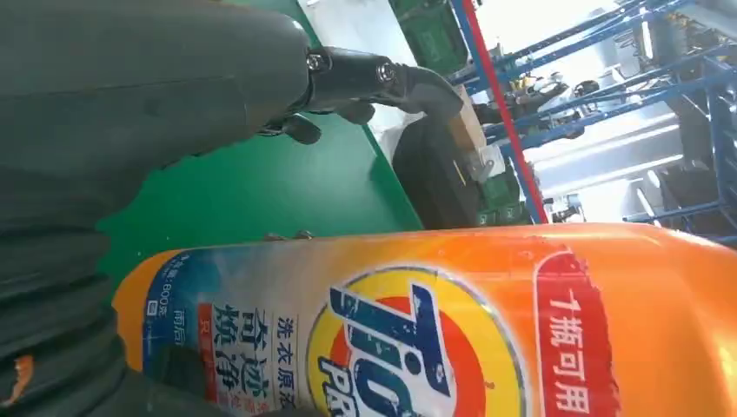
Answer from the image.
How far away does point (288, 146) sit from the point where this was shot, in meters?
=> It's roughly 0.505 meters from the lens.
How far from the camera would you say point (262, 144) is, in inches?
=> I'd estimate 18.3 inches.
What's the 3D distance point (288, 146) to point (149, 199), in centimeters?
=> 21.6 centimeters or so.
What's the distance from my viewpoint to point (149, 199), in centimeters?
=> It's roughly 31.9 centimeters from the lens.
